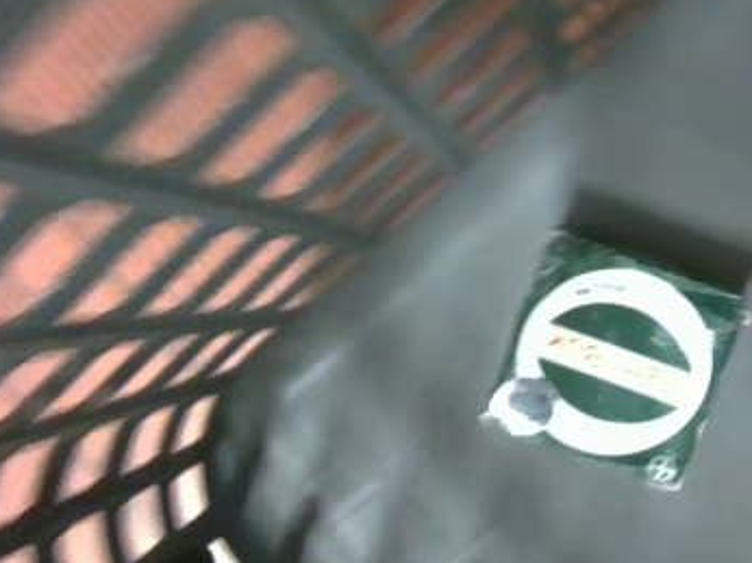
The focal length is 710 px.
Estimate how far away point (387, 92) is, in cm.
13.8
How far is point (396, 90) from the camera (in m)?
0.140
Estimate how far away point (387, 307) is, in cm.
23.9
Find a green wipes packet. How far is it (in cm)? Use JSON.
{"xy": [629, 327], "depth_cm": 21.0}
